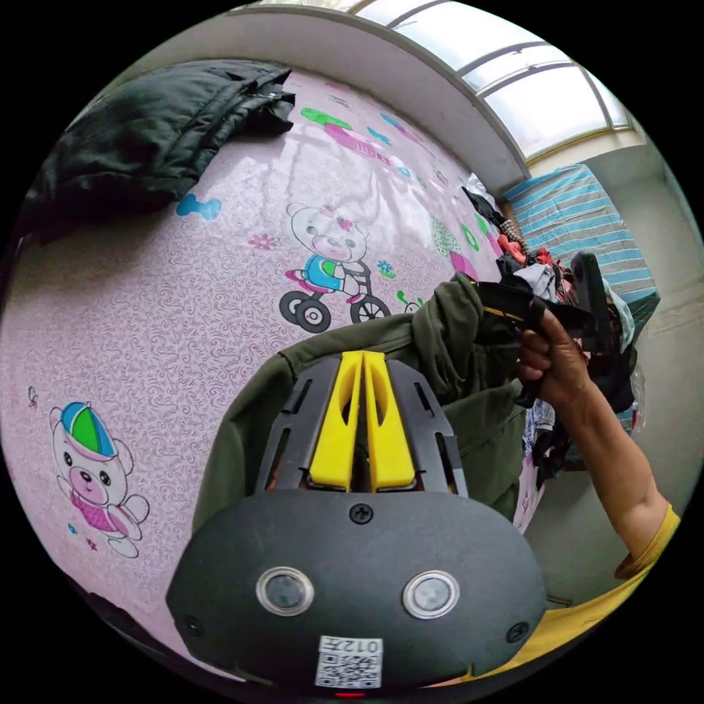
How far is the spot at pixel [199, 247] located from the spot at pixel [447, 405]?
A) 29.0 cm
B) 67.0 cm
C) 19.1 cm
D) 44.1 cm
A) 29.0 cm
Which would the camera see as farther away: the spot at pixel [361, 237] or the spot at pixel [449, 336]?
A) the spot at pixel [449, 336]
B) the spot at pixel [361, 237]
B) the spot at pixel [361, 237]
Check: the spot at pixel [194, 503] nearer than 8 cm to camera?
A) Yes
B) No
B) No
